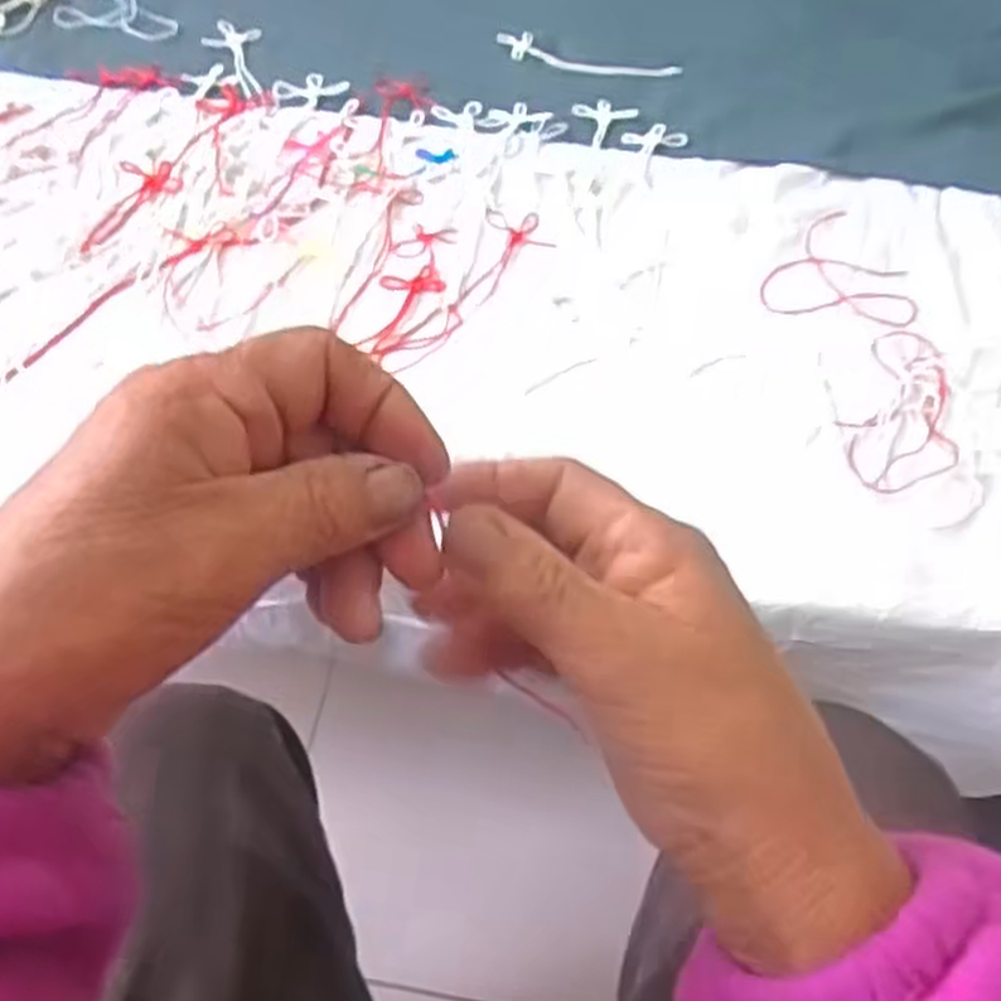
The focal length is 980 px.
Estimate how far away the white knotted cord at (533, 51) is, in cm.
87.6
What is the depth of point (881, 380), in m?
0.679
